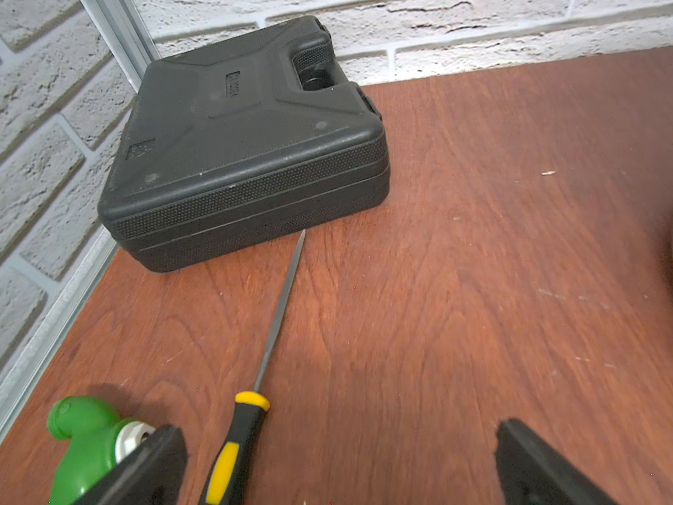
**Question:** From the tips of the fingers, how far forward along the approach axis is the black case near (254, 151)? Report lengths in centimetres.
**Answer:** approx. 14.6 centimetres

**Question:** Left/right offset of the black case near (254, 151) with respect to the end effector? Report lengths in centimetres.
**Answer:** left: 5.6 centimetres

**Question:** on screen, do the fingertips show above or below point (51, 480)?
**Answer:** above

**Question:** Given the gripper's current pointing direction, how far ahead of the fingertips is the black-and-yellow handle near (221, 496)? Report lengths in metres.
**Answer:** approx. 0.018 metres

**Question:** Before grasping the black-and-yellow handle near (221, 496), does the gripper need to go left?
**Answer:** yes

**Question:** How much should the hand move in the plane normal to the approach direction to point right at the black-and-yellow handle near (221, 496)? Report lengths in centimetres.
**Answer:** left: 5.2 centimetres, down: 6.5 centimetres

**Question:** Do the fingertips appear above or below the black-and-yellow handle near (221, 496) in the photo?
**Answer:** above

